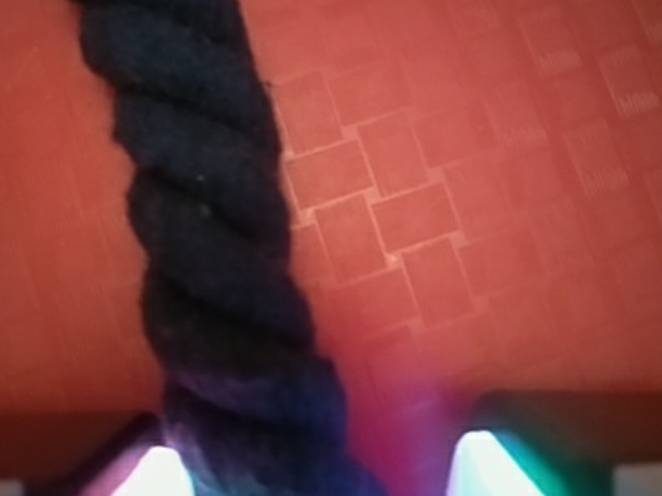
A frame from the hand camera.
> Give the 3D distance separating point (87, 311) and point (485, 384). Use cm.
4.8 centimetres
> distance camera point (478, 264)
Use cm.
6.7 centimetres
> what depth is point (485, 384) at
Use cm.
6.6 centimetres
> I'm wondering how far point (74, 374) is from point (555, 363). Use cm.
5.7 centimetres
> distance from camera to point (438, 283)? Use cm.
6.6 centimetres
